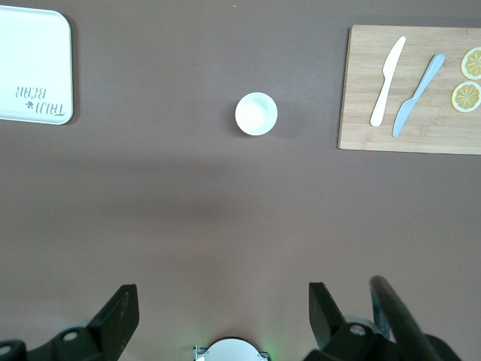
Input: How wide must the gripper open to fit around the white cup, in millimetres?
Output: 76 mm
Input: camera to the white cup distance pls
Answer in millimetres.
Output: 543 mm
